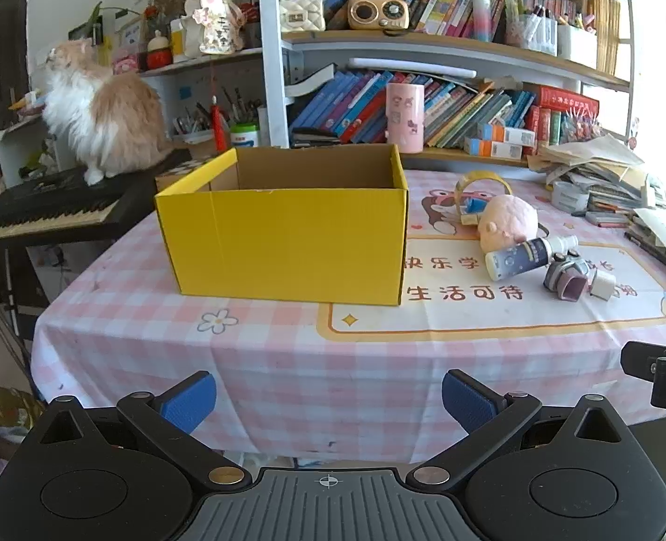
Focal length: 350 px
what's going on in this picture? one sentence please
a robot gripper is facing a table with a pink checkered cloth, an open yellow box and some small items on it, with bookshelves behind and a fluffy cat sitting by a keyboard on the left.
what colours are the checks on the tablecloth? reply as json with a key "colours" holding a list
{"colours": ["pink", "white"]}
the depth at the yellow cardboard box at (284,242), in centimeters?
I'd say 31 cm.
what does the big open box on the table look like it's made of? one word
cardboard
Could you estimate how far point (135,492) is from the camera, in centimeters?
5 cm, roughly.
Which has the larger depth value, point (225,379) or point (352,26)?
Point (352,26) is further.
